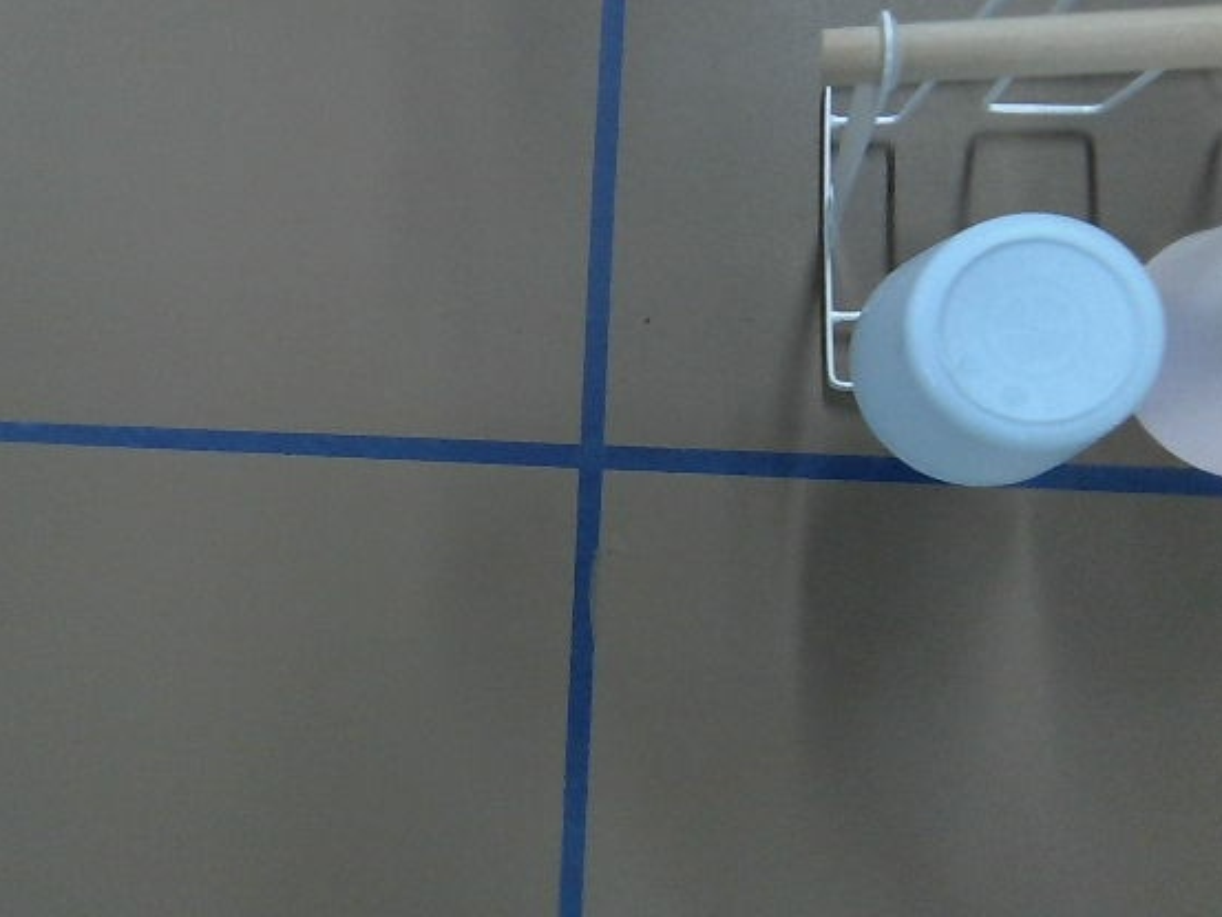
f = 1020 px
Q1. Give your best guess for how wide the cup @ (1008, 343) is.
A1. 5.9 centimeters

Q2. How long is it, the cup @ (1008, 343)?
A2. 8.6 centimeters

